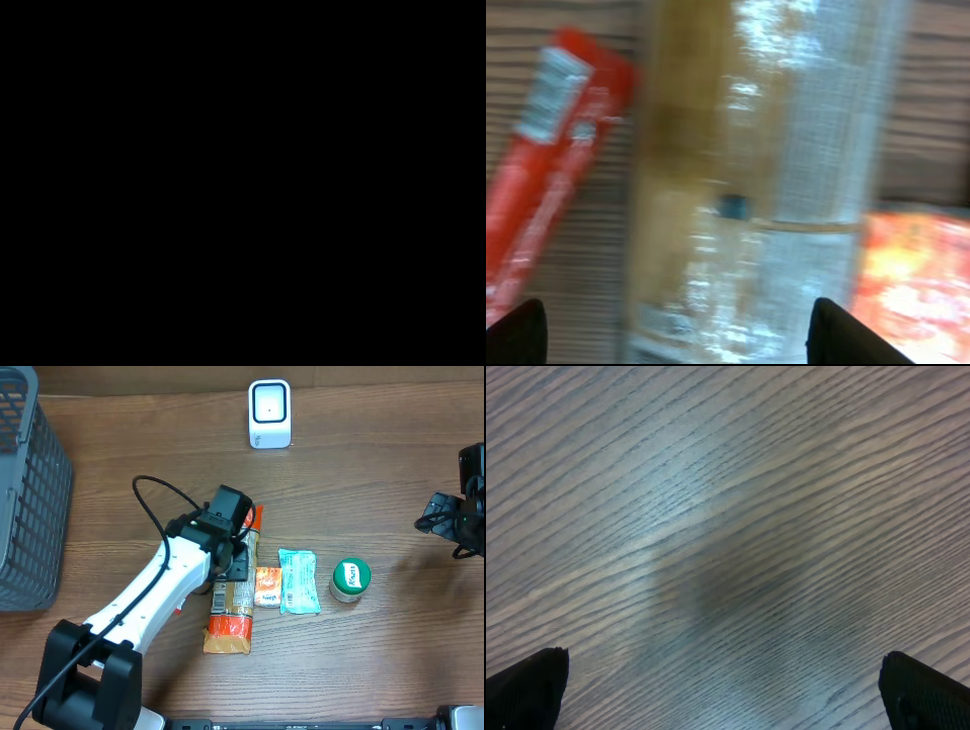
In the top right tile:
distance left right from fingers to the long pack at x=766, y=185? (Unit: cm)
2.9 cm to the right.
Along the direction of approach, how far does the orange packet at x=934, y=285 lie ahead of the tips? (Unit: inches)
About 1.3 in.
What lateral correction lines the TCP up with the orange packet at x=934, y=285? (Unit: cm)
9.4 cm to the right.
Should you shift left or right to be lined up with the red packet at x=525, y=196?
Left.
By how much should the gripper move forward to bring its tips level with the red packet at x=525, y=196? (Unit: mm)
About 66 mm.
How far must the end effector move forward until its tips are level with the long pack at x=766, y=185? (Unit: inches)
About 1.3 in.
